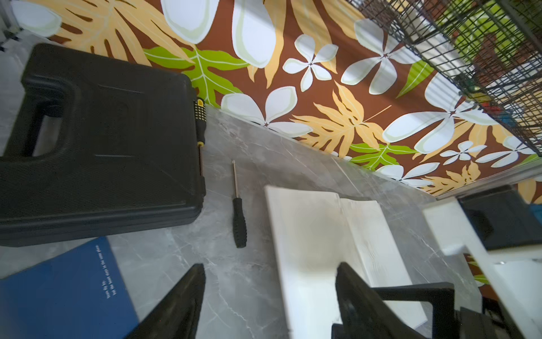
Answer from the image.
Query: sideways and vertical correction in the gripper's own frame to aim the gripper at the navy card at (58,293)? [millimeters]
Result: Move the gripper 218 millimeters left and 108 millimeters down.
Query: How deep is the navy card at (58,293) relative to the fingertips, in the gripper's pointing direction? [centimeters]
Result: About 5.7 centimeters along the axis.
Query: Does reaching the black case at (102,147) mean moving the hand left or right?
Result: I'd say left.
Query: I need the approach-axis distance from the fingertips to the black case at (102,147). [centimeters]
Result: Still 14.0 centimeters.
